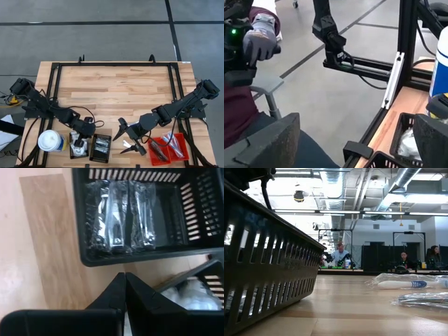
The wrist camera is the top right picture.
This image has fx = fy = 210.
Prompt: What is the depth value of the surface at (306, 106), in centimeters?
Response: I'd estimate 187.2 cm.

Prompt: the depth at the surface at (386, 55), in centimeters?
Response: The depth is 238.7 cm.

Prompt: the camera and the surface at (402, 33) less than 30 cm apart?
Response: no

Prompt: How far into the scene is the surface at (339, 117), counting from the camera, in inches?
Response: Depth: 67.4 in.

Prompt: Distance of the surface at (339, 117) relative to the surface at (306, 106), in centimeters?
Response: My estimate is 33.5 cm.

